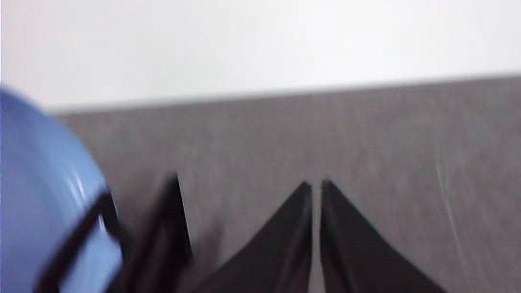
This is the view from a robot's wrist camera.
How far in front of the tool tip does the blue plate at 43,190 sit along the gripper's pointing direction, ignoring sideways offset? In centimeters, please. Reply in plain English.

The approach depth from the fingertips to the blue plate at 43,190 is about 18.8 centimeters.

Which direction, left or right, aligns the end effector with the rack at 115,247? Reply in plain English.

In the photo, the rack at 115,247 is found to the left of the gripper.

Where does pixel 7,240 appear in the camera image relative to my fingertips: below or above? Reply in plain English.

In the camera image, pixel 7,240 is below the fingertips.

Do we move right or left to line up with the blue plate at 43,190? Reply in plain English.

Relative to the gripper, the blue plate at 43,190 is on the left.

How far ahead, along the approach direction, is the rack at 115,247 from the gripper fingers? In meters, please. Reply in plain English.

The remaining forward travel before the fingers are even with the rack at 115,247 is 0.169 meters.

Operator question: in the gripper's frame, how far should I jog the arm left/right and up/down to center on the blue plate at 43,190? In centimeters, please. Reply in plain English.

To line the gripper up with the blue plate at 43,190 in its own frame, it should move 21.4 centimeters left and 12.4 centimeters down.

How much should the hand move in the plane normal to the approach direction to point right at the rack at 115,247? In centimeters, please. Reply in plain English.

The alignment correction needed for the rack at 115,247 in the gripper's own frame is 15.6 centimeters left and 16.5 centimeters down.

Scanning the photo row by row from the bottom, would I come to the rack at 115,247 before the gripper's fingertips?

Yes.

